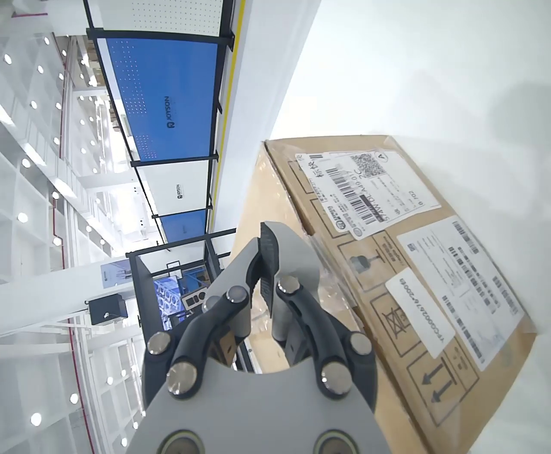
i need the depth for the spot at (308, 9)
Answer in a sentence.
Judging by eye, the spot at (308, 9) is 97.0cm from the camera.

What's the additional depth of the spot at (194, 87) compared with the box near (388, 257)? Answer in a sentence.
In this image, the spot at (194, 87) is behind the box near (388, 257) by roughly 177.2cm.

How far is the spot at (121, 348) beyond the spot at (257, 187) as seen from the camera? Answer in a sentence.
From the camera, the spot at (121, 348) is more distant than the spot at (257, 187) by 426.5cm.

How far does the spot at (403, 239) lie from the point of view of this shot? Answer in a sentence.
The camera sees the spot at (403, 239) at a depth of 15.2cm.

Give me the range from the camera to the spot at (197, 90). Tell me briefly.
The depth of the spot at (197, 90) is 194.6cm.

